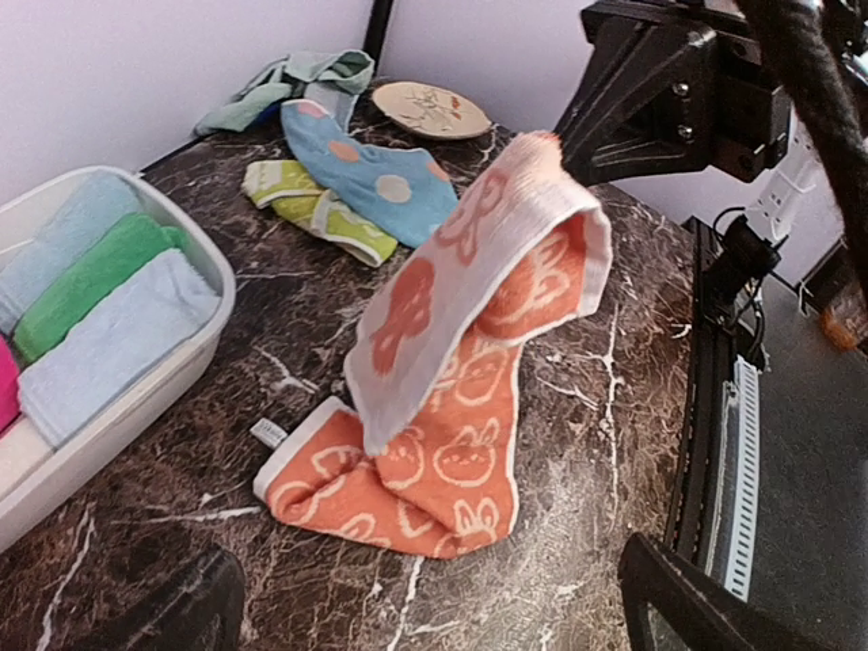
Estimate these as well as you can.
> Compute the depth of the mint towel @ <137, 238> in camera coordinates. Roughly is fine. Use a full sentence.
The range from the camera to the mint towel @ <137, 238> is 32cm.
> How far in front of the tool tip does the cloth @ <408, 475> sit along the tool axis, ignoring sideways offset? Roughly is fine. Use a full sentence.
Along the tool axis, the cloth @ <408, 475> sits beyond the tool tip by 17cm.
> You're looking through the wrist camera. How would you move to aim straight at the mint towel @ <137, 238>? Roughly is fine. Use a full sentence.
In the plane perpendicular to the gripper's axis, the tool must move to align with the mint towel @ <137, 238> by 23cm to the left and 2cm up.
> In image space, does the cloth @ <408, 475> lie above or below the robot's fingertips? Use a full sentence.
The cloth @ <408, 475> appears above the robot's fingertips in the picture.
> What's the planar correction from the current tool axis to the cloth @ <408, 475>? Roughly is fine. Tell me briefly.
You'd move 1cm to the left and 13cm down.
